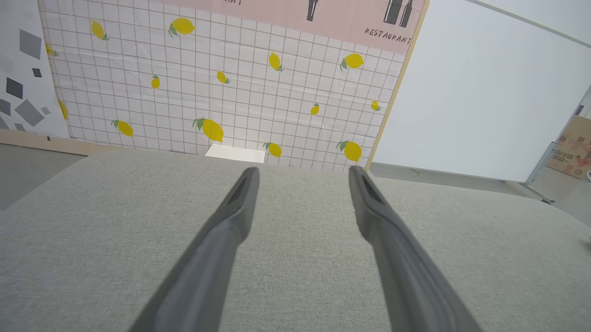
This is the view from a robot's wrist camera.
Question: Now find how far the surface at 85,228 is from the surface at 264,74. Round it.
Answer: Approx. 70 cm

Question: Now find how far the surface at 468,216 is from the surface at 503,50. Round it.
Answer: Approx. 105 cm

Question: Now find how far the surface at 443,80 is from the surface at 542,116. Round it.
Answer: Approx. 67 cm

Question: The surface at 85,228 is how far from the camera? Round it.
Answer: Approx. 24 cm

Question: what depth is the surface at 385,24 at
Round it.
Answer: Approx. 77 cm

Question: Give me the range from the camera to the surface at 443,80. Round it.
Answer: Approx. 102 cm

